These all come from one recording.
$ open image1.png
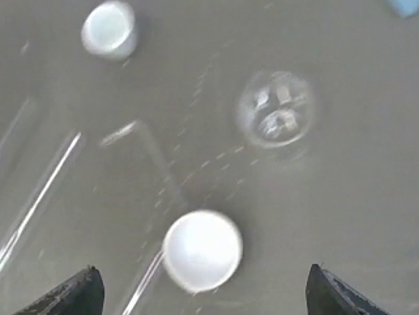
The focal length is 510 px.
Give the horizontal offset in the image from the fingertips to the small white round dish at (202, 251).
Maybe 0.007 metres to the left.
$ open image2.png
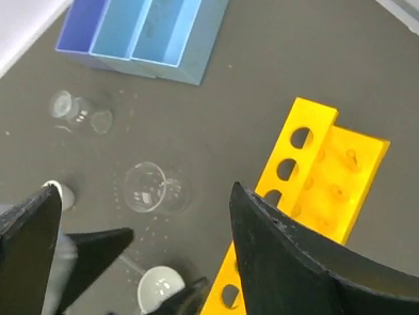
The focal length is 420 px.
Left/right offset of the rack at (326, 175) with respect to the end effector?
I'd say 0.178 metres to the right.
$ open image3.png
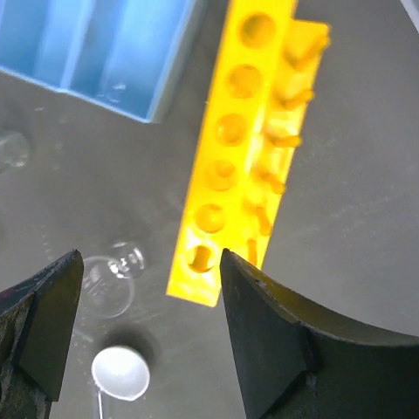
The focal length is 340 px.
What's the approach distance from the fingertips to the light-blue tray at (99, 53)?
0.222 metres along the approach axis.
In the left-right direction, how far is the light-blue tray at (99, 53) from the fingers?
0.049 metres to the left.
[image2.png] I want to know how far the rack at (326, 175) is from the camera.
About 0.422 metres from the camera.
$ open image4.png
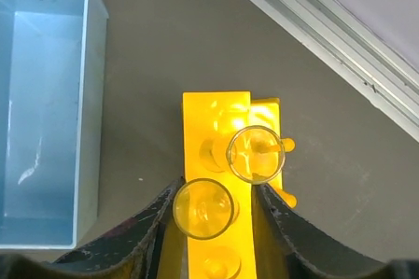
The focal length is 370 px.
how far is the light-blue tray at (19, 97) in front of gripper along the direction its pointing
Still 0.123 metres.
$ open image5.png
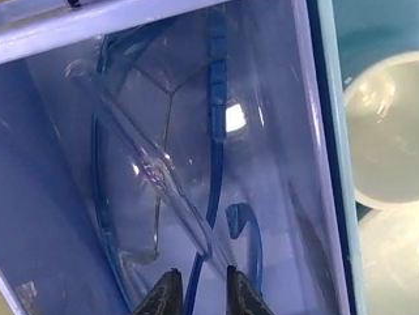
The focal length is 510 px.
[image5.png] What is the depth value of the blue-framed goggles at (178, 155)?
Somewhere near 0.171 metres.
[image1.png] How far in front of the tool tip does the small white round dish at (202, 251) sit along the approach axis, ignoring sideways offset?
Approximately 0.172 metres.
